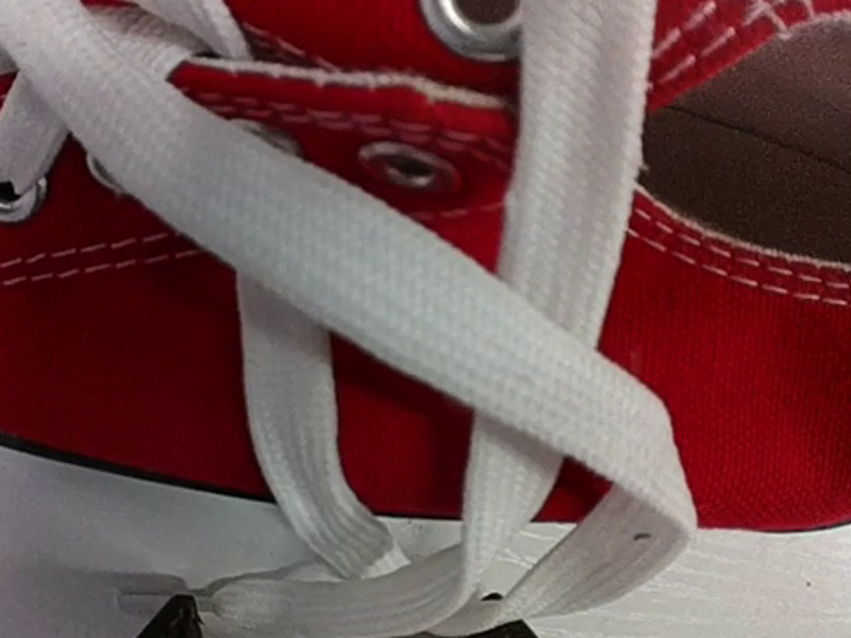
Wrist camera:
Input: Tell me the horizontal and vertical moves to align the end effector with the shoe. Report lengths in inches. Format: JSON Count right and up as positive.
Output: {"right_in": -1.4, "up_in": 1.8}
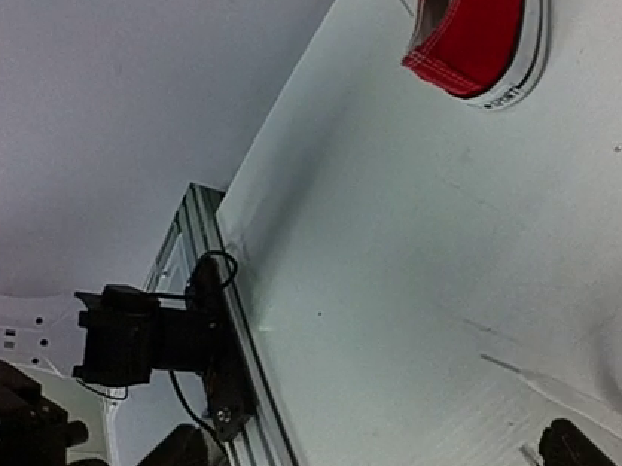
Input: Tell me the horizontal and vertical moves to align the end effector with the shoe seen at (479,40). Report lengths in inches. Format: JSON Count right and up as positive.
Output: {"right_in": 2.1, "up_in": 1.7}
